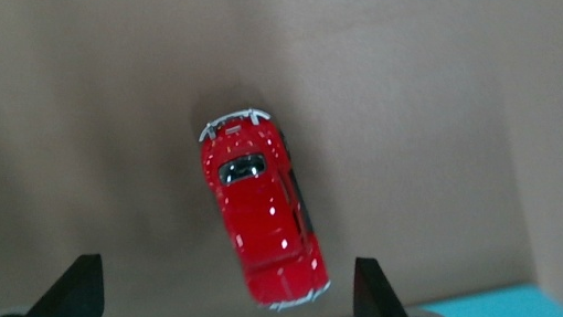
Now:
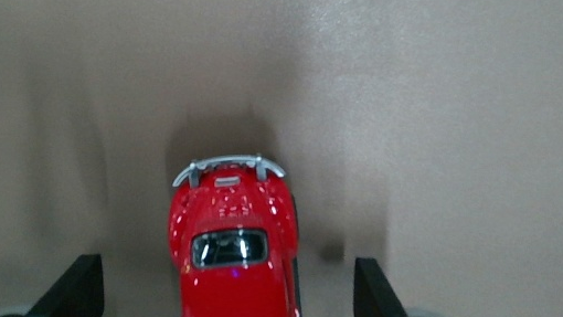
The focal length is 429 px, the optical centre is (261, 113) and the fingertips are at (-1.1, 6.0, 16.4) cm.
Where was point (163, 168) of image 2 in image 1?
[191, 132]
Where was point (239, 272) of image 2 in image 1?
[251, 181]
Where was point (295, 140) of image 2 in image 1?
[274, 93]
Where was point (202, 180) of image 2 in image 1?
[217, 133]
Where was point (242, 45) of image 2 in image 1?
[223, 37]
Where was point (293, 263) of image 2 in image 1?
[288, 171]
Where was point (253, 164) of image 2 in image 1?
[247, 114]
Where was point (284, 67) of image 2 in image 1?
[256, 46]
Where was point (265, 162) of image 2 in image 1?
[255, 111]
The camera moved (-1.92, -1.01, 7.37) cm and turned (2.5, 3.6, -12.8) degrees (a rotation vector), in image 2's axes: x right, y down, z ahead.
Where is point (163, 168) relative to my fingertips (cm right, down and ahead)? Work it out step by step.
Same point in image 1: (191, 132)
Lens distortion: small
Without the rotation = (191, 132) rotated by (-2.5, -3.6, 12.8) degrees = (158, 132)
Shift in y = 132 - 168 = -36 px
Pixels from centre = 132 - 113 = 19 px
Depth = (focal length · move down - pixels from centre · move ahead) / shift = (429 · (-1.01) - 19 · 7.37) / (-36) = (-433.29 - 140.03) / (-36) = -573.32 / (-36) = 15.9 cm
Right of the camera = (x - centre x) · depth / focal length = (163 - 261) · 15.9 / 429 = -3.6 cm
Down from the camera = (y - centre y) · depth / focal length = (168 - 113) · 15.9 / 429 = 2.0 cm
From the fingertips = (right, down, depth) - fingertips = (-3.6, 2.0, 15.9) - (-1.1, 6.0, 16.4) = (-2.5, -4.0, -0.5) cm
Between the fingers? no
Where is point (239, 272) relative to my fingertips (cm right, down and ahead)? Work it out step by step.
Same point in image 1: (251, 181)
Lens distortion: small
Without the rotation = (251, 181) rotated by (-2.5, -3.6, 12.8) degrees = (207, 194)
Shift in y = 194 - 272 = -78 px
Pixels from centre = 194 - 113 = 81 px
Depth = (focal length · move down - pixels from centre · move ahead) / shift = (429 · (-1.01) - 81 · 7.37) / (-78) = (-433.29 - 596.97) / (-78) = -1030.26 / (-78) = 13.2 cm
Right of the camera = (x - centre x) · depth / focal length = (239 - 261) · 13.2 / 429 = -0.7 cm
Down from the camera = (y - centre y) · depth / focal length = (272 - 113) · 13.2 / 429 = 4.9 cm
From the fingertips = (right, down, depth) - fingertips = (-0.7, 4.9, 13.2) - (-1.1, 6.0, 16.4) = (0.4, -1.1, -3.2) cm
Between the fingers? maybe
